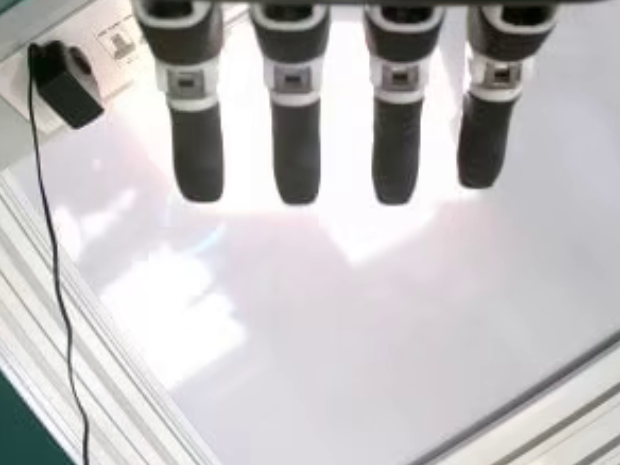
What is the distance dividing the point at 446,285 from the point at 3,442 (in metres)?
0.41

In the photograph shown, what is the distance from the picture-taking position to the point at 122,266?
648 mm

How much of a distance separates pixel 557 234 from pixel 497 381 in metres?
0.14

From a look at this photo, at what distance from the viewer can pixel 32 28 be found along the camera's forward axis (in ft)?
1.66

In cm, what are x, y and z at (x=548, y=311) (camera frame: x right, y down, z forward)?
(21.3, 7.2, 71.8)

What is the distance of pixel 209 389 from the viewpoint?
691 mm

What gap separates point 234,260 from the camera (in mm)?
660

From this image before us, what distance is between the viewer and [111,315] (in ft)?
2.16

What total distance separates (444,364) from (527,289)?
0.322 feet

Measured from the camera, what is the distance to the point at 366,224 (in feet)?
2.19

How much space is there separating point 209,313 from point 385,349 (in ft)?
0.51

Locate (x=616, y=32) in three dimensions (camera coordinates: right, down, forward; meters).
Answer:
(0.260, -0.169, 0.655)

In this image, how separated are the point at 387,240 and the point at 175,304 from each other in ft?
0.59

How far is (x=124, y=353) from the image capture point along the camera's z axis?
0.67 meters

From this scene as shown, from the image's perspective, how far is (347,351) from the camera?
2.292ft

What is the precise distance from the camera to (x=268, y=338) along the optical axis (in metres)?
0.68

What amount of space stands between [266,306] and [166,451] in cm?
16.1

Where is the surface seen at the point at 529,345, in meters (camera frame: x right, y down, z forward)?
(0.197, 0.103, 0.726)
